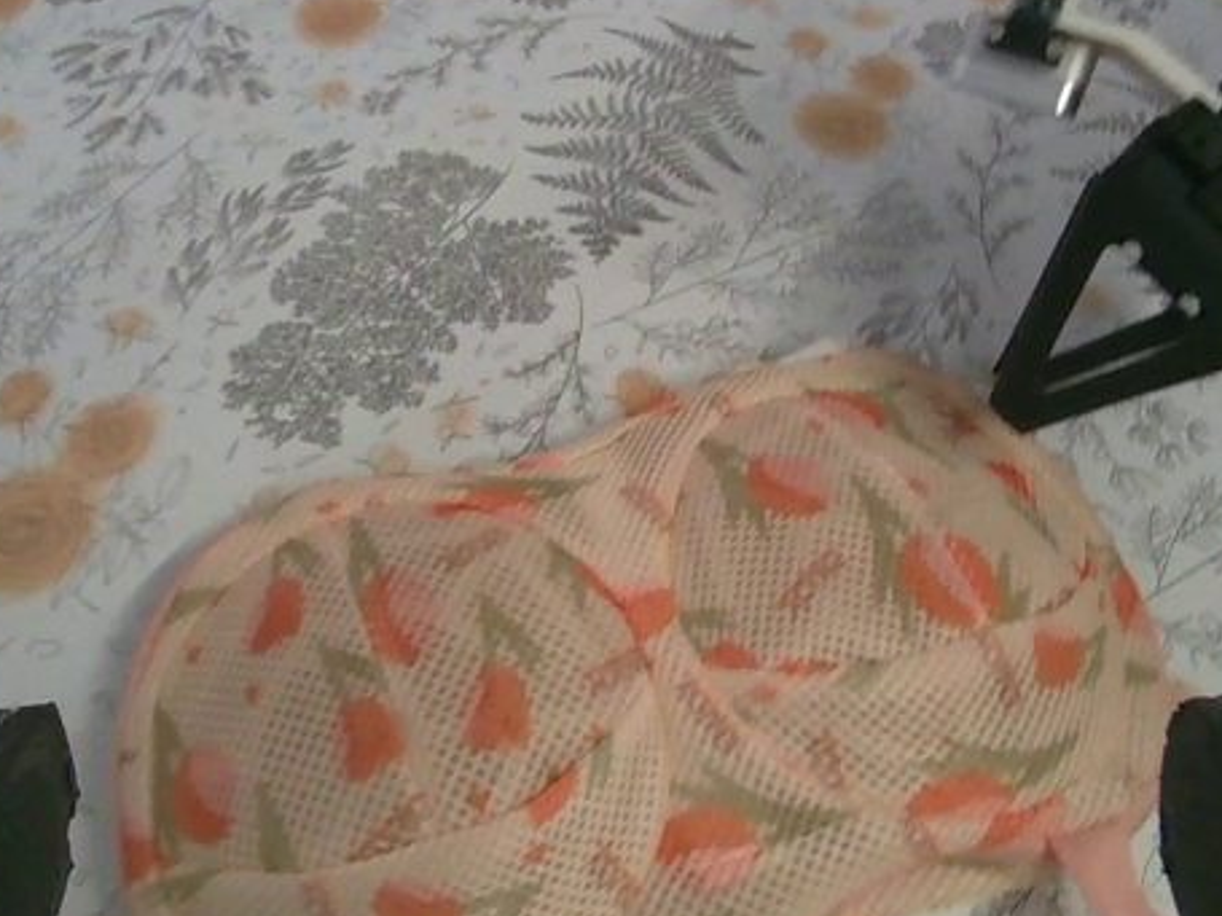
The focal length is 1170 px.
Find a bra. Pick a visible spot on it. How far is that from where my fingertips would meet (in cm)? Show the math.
Where the fingertips would meet: pixel (609, 766), depth ≈ 9.5 cm
Bra: pixel (611, 713), depth ≈ 30.6 cm
Forward = object depth - fingertip depth = 30.6 - 9.5 = 21.1 cm
Right of the fingertips ≈ 0.4 cm
Down from the fingertips ≈ 6.2 cm
Straight-line distance = sqrt(forward^2 + right^2 + down^2) = sqrt(21.1^2 + 0.4^2 + 6.2^2) = 22.0 cm
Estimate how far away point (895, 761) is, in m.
0.306
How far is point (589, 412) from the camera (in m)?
0.416
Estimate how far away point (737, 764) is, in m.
0.305
